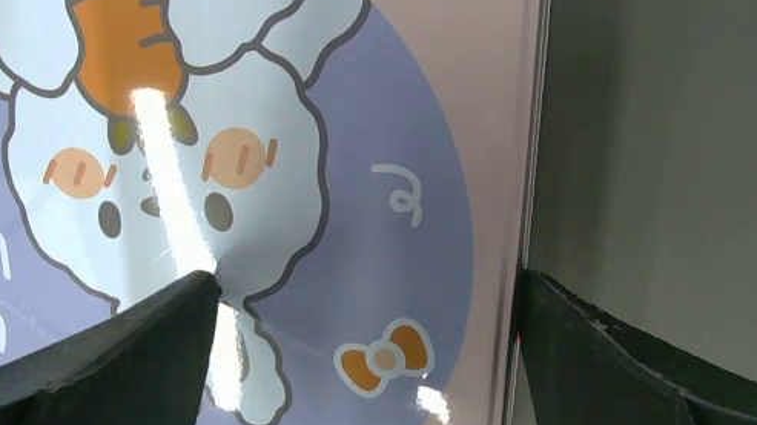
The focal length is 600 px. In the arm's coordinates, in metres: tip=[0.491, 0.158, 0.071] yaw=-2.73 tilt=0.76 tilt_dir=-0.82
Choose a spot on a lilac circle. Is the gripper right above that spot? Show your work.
Lilac circle: pixel (378, 269)
Going straight down, the gripper lands at: (365, 283)
Offset right in the image ≈ 0.006 m
Offset up in the image ≈ 0.006 m
Image right, in the arm's axes = (cos(yaw), sin(yaw)) = (cos(-2.73), sin(-2.73)) = (-0.916, -0.400)
Image up, in the arm's axes = (-sin(yaw), cos(yaw)) = (0.400, -0.916)
Move = offset right × image right + offset up × image up = 0.006 × (-0.916, -0.400) + 0.006 × (0.400, -0.916) = (-0.003, -0.008) m
New position = tip + move = (0.491, 0.158) + (-0.003, -0.008) = (0.488, 0.150) m
Length of the move = √((-0.003)² + (-0.008)²) = 0.009 m
Lined up (within 0.02 m)? 0.009 < 0.02, so yes
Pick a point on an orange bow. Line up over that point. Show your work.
Orange bow: pixel (403, 350)
Going straight down, the gripper lands at: (365, 283)
Offset right in the image ≈ 0.012 m
Offset up in the image ≈ -0.013 m
Image right, in the arm's axes = (cos(yaw), sin(yaw)) = (cos(-2.73), sin(-2.73)) = (-0.916, -0.400)
Image up, in the arm's axes = (-sin(yaw), cos(yaw)) = (0.400, -0.916)
Move = offset right × image right + offset up × image up = 0.012 × (-0.916, -0.400) + (-0.013) × (0.400, -0.916) = (-0.016, 0.007) m
New position = tip + move = (0.491, 0.158) + (-0.016, 0.007) = (0.475, 0.165) m
Length of the move = √((-0.016)² + 0.007²) = 0.017 m
Already lined up (within 0.02 m)? 0.017 < 0.02, so yes
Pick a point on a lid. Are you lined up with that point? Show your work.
Lid: pixel (246, 62)
Going straight down, the gripper lands at: (365, 283)
Offset right in the image ≈ -0.024 m
Offset up in the image ≈ 0.052 m
Image right, in the arm's axes = (cos(yaw), sin(yaw)) = (cos(-2.73), sin(-2.73)) = (-0.916, -0.400)
Image up, in the arm's axes = (-sin(yaw), cos(yaw)) = (0.400, -0.916)
Move = offset right × image right + offset up × image up = -0.024 × (-0.916, -0.400) + 0.052 × (0.400, -0.916) = (0.043, -0.038) m
New position = tip + move = (0.491, 0.158) + (0.043, -0.038) = (0.534, 0.120) m
Length of the move = √(0.043² + (-0.038)²) = 0.057 m
Lined up (within 0.02 m)? 0.057 ≥ 0.02, so no
